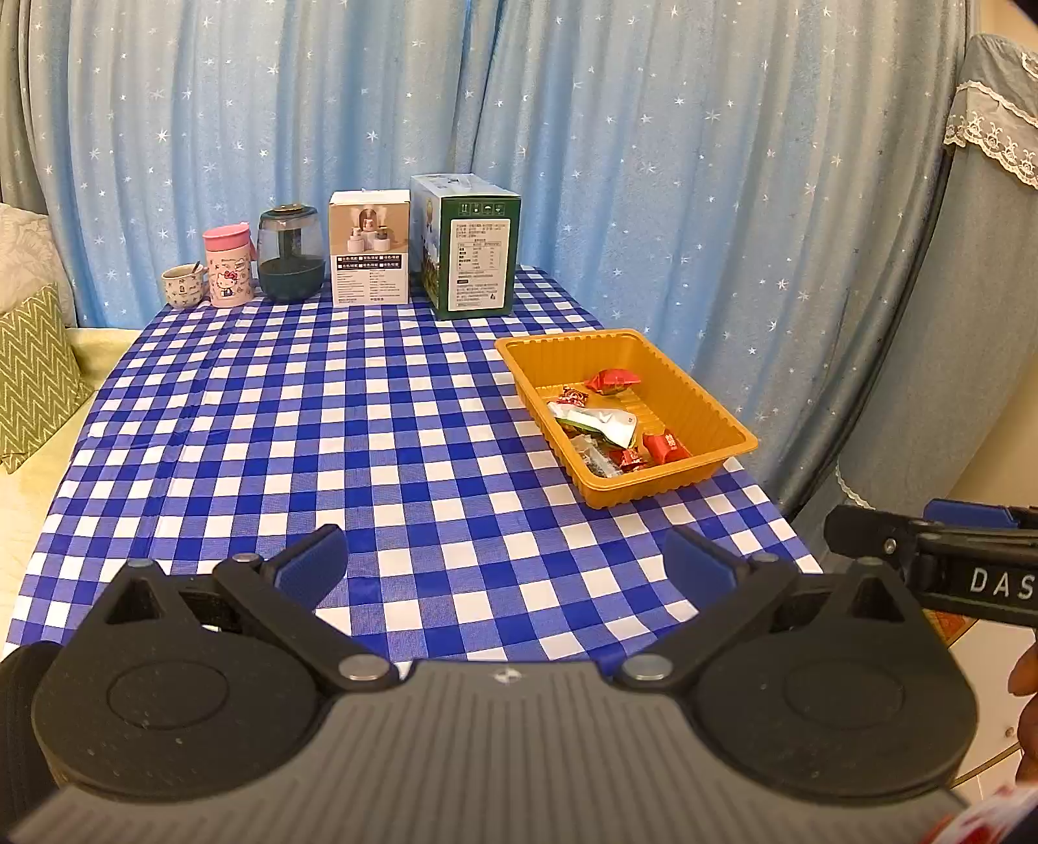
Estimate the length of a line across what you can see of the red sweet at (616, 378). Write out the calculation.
Real size ≈ 6.1 cm
Edges: (589, 388), (634, 373)
Size in the image = √((634 − 589)² + (388 − 373)²) = 47 px
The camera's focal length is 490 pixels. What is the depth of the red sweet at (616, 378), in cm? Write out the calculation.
Distance = focal length × real size / size in the image = 490 × 6.1 / 47 = 63.6 cm
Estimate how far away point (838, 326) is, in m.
1.06
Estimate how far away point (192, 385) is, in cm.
55.4
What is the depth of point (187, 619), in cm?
6.2
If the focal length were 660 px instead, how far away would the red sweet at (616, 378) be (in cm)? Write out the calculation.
Distance = focal length × real size / size in the image = 660 × 6.1 / 47 = 85.7 cm
